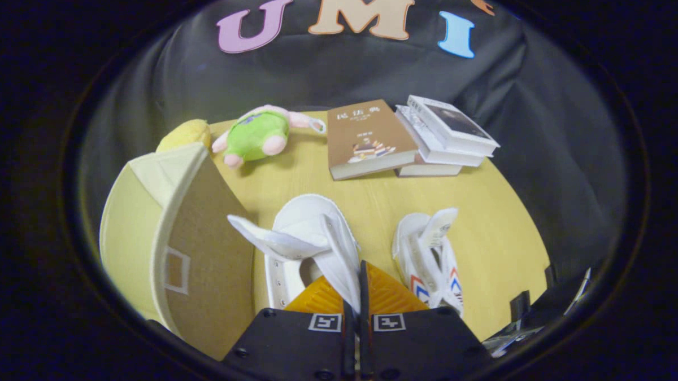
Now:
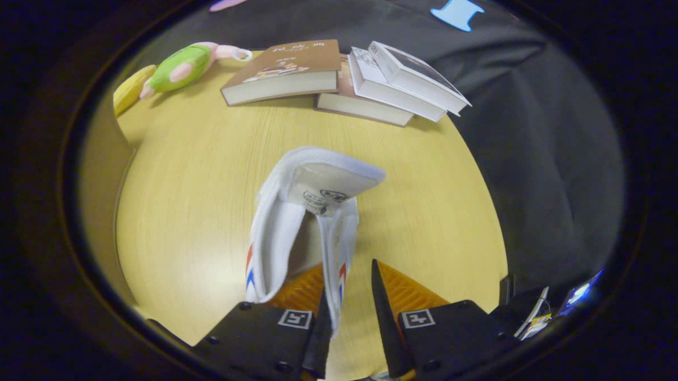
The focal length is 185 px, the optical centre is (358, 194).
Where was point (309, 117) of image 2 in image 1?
[398, 184]
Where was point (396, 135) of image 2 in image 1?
[454, 184]
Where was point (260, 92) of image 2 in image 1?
[360, 170]
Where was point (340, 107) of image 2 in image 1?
[415, 172]
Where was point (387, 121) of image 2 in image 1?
[445, 175]
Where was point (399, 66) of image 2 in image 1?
[450, 133]
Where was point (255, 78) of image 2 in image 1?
[357, 158]
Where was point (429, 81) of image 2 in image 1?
[470, 140]
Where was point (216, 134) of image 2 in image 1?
[337, 206]
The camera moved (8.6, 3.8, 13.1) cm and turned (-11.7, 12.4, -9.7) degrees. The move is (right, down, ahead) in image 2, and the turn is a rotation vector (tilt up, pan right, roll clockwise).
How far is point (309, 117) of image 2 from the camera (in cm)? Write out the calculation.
Match in image 1: (398, 184)
Lens distortion: too large to triangulate
Depth ~ 25.0 cm
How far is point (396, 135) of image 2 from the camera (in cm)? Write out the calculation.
Match in image 1: (454, 184)
Lens distortion: too large to triangulate
Depth ~ 30.5 cm
